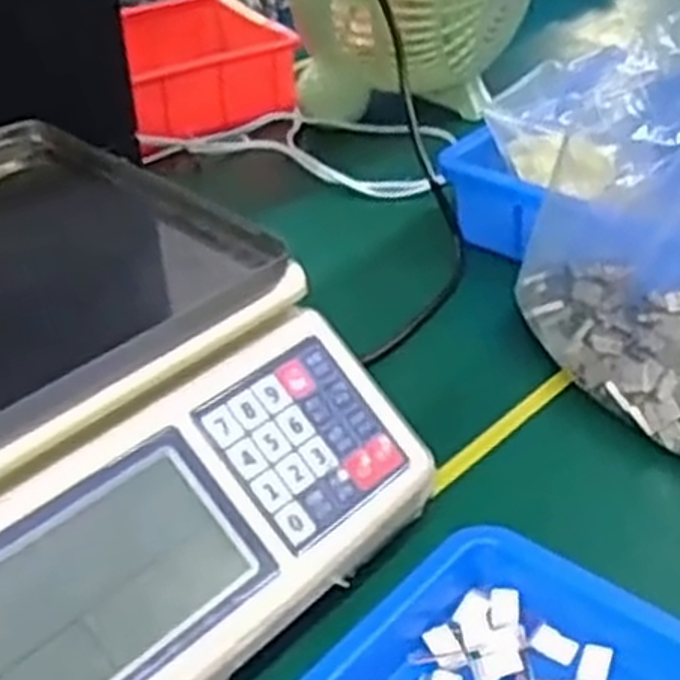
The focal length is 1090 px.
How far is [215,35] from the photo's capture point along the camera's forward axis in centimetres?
94.6

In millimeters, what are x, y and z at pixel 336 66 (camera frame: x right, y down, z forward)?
(-2, -209, 843)

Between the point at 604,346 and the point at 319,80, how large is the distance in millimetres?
360

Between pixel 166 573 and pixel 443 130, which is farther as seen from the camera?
pixel 443 130

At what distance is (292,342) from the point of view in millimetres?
497

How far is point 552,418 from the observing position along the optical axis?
582 mm

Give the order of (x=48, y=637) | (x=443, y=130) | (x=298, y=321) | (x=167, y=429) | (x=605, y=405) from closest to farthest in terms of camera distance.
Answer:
(x=48, y=637) < (x=167, y=429) < (x=298, y=321) < (x=605, y=405) < (x=443, y=130)

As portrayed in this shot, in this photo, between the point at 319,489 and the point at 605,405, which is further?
the point at 605,405

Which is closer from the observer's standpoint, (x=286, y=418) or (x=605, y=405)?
(x=286, y=418)

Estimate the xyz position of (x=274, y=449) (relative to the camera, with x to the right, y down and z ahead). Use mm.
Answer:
(-27, 47, 467)

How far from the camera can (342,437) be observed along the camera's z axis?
0.483 m

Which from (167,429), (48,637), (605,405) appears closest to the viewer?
(48,637)

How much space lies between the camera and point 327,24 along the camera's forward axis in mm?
810

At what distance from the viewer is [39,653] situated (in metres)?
0.400

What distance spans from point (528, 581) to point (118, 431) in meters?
0.184

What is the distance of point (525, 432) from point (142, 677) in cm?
25.9

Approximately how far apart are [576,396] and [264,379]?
7.53 inches

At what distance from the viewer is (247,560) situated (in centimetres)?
44.4

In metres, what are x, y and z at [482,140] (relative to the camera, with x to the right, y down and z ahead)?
(0.091, -0.127, 0.689)

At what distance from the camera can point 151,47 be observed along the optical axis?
0.949 m

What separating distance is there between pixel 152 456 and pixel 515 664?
0.557 feet

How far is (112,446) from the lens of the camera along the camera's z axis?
0.451 meters

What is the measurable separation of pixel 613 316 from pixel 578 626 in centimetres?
21.5
